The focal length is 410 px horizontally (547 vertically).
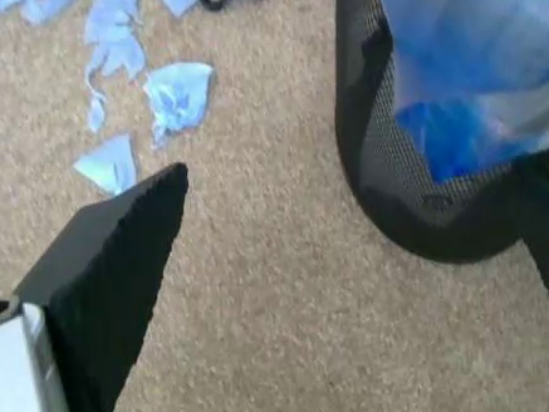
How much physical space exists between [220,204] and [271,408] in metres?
0.127

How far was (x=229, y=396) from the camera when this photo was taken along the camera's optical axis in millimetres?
300

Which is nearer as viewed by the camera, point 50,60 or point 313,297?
point 313,297

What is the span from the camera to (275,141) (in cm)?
35.8

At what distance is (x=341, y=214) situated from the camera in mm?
335

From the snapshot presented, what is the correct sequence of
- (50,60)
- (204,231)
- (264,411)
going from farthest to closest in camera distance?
(50,60)
(204,231)
(264,411)

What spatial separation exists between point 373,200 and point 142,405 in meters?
0.199

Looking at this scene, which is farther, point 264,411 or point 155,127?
point 155,127

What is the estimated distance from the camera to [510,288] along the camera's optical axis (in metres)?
0.306

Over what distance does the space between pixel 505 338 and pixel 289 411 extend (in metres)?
0.166

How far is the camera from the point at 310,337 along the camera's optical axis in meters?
0.308

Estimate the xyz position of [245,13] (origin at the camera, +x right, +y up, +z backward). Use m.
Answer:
(-0.027, 0.143, -0.401)

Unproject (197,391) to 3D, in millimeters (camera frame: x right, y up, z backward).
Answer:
(-53, -99, -302)

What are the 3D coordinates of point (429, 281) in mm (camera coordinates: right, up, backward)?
(122, -45, -312)

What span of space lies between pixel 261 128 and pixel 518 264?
229mm

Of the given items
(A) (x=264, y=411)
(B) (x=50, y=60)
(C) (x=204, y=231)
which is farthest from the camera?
(B) (x=50, y=60)

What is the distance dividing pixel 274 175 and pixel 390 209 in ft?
0.340

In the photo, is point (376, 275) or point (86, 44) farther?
point (86, 44)

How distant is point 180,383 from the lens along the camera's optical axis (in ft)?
1.001

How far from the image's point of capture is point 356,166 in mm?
302

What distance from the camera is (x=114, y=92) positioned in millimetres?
384

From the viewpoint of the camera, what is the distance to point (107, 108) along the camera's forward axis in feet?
1.242

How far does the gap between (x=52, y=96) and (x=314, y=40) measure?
0.246 meters
